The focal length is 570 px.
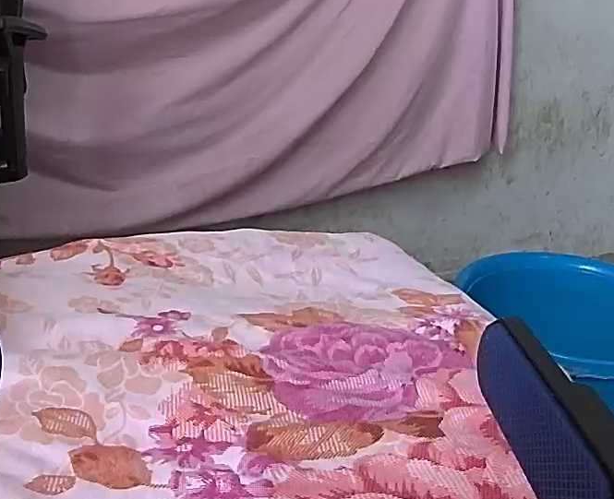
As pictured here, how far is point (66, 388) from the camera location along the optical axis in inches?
10.27

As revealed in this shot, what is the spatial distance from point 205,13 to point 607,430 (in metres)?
1.182

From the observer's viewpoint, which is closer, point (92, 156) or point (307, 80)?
point (92, 156)

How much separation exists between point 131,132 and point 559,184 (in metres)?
1.310

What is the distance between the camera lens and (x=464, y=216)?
159.8 cm

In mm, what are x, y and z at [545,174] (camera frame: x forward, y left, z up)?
(1659, -751, 209)

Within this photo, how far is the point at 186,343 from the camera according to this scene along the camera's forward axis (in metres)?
0.317

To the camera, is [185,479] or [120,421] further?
[120,421]

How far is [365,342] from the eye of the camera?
34.7 centimetres

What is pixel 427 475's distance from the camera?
22.6 centimetres

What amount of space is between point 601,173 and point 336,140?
3.460ft

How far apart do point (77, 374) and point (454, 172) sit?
4.573ft

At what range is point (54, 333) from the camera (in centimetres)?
31.2

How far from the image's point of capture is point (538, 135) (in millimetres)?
1595

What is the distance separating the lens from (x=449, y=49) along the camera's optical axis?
1.321 meters

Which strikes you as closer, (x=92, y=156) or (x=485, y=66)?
(x=92, y=156)

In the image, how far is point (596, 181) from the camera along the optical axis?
1758 millimetres

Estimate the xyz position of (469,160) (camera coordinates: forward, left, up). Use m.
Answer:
(1.432, -0.428, 0.220)

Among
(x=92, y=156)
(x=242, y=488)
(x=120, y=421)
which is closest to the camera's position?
(x=242, y=488)

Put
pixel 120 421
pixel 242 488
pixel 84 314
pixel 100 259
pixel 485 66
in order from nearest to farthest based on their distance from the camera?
pixel 242 488, pixel 120 421, pixel 84 314, pixel 100 259, pixel 485 66

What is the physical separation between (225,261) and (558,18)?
1.459 metres

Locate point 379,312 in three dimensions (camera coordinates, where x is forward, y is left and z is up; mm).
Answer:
(409, -53, -46)

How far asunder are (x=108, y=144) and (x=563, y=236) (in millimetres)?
1457
